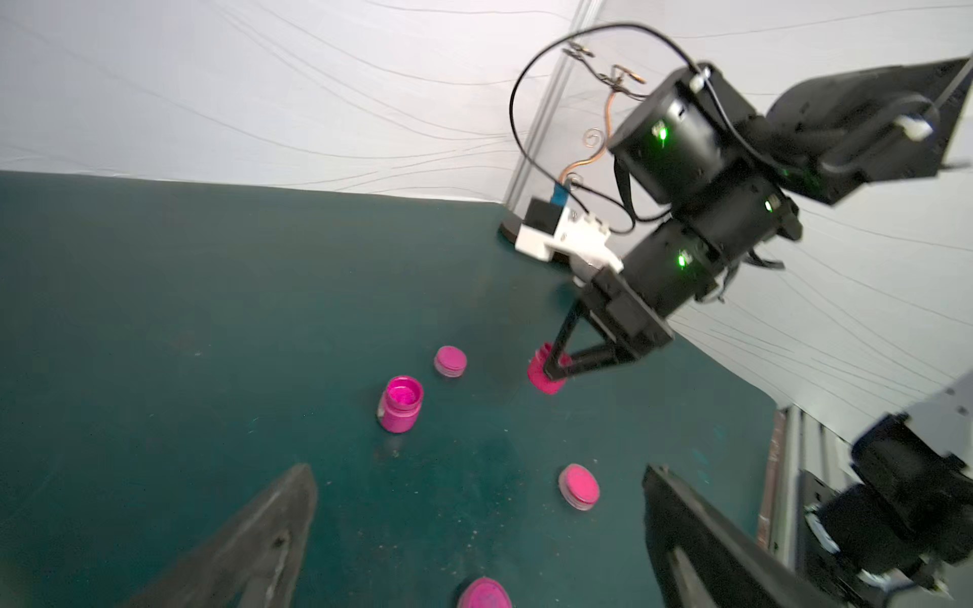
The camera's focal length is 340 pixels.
Q: To slide the pink lid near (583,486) horizontally in the image until it touches the pink paint jar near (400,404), which way does the pink lid move, right or left?
a. right b. left
A: b. left
Q: Going straight to the pink paint jar from the pink lid, does the wrist move toward the image's left or right side?
a. left b. right
A: a. left
